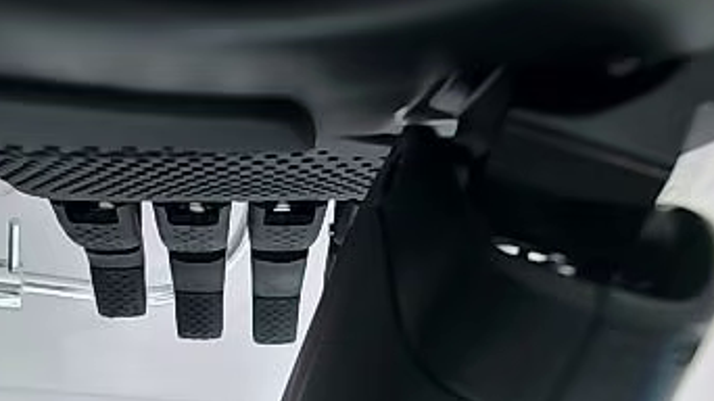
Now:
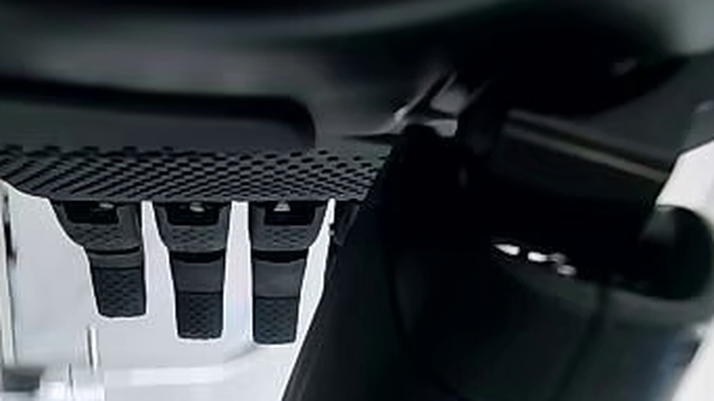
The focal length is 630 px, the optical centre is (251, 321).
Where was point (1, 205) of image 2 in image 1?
out of view
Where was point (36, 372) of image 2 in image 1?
out of view
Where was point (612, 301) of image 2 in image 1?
on the gripper
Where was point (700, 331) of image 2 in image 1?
on the gripper
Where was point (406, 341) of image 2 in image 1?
on the gripper
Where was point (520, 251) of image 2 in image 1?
on the gripper
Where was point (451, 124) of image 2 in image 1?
on the gripper
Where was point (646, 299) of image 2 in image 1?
on the gripper
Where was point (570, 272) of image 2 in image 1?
on the gripper
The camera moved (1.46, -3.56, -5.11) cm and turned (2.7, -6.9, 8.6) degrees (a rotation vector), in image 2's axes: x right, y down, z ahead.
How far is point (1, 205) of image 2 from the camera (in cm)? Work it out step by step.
Same point in image 1: out of view, so can't triangulate
Estimated depth ≈ 64.2 cm
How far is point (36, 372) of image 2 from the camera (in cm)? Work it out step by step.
Same point in image 1: out of view, so can't triangulate
Estimated depth ≈ 59.3 cm
